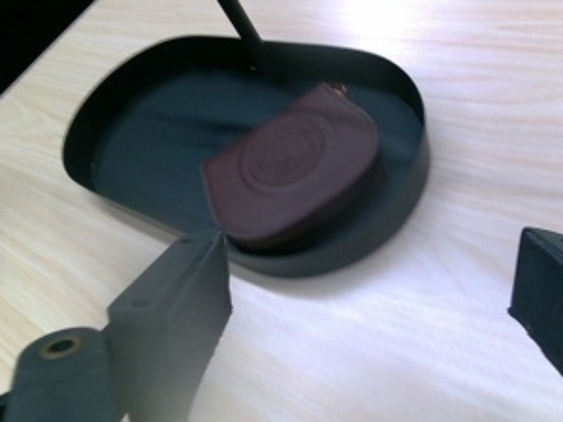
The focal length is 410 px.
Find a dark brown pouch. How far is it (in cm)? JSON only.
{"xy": [294, 174], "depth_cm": 22.9}
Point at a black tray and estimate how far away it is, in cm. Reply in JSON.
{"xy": [407, 185], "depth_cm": 20.9}
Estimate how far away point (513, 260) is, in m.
0.20
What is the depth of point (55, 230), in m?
0.32
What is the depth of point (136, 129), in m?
0.35
